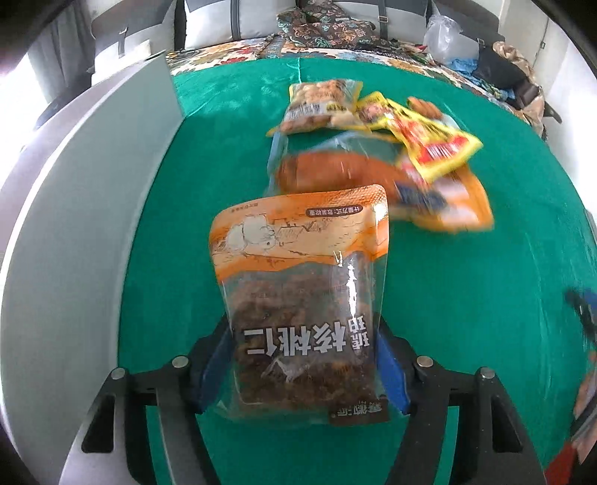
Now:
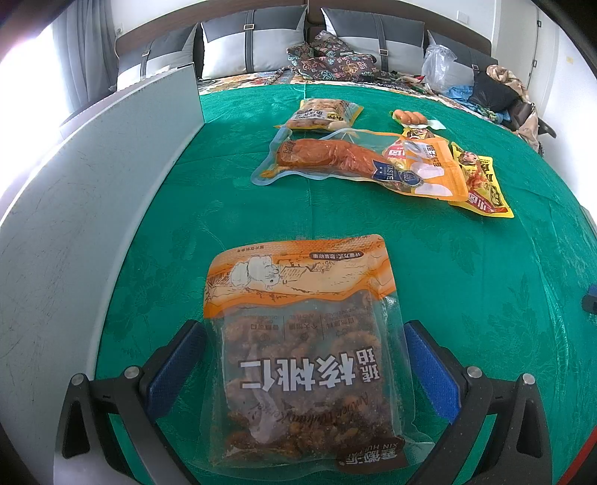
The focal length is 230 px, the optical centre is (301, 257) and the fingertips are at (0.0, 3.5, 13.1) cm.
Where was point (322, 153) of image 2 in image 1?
[334, 175]
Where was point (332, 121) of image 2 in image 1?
[334, 114]
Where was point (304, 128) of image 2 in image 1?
[303, 132]
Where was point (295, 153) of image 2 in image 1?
[301, 175]
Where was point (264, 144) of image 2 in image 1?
[255, 155]
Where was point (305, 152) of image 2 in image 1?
[313, 173]
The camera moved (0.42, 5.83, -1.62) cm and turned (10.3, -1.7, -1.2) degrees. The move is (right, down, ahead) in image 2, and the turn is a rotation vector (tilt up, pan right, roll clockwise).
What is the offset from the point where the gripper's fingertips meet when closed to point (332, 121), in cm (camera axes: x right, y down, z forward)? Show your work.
Same point in image 1: (334, 114)
Lens distortion: too large to triangulate
Estimated depth: about 21.5 cm
Right of the camera: about 3.4 cm
Down from the camera: about -14.7 cm
From the fingertips = (right, down, depth) - fingertips = (3.4, -14.7, 21.5) - (0.0, 3.5, 13.1) = (3.4, -18.2, 8.4) cm
Would closing now pinch that exact spot? no
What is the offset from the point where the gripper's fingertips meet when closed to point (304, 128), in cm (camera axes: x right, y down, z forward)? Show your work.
Same point in image 1: (303, 132)
Lens distortion: large, but it mostly cancels out here
Without the rotation = (303, 132) rotated by (-10.3, 1.7, 1.2) degrees = (311, 181)
Shift in y = 181 - 128 = 53 px
Pixels from centre = 181 - 257 = -76 px
Depth = (focal length * move down - pixels from centre * move ahead) / shift = (230 * 5.83 - (-76) * (-1.62)) / 53 = (1340.9 - 123.12) / 53 = 1217.78 / 53 = 23.0 cm
Right of the camera: about 0.4 cm
Down from the camera: about -14.4 cm
From the fingertips = (right, down, depth) - fingertips = (0.4, -14.4, 23.0) - (0.0, 3.5, 13.1) = (0.4, -17.9, 9.9) cm
Would closing now pinch that exact spot? no
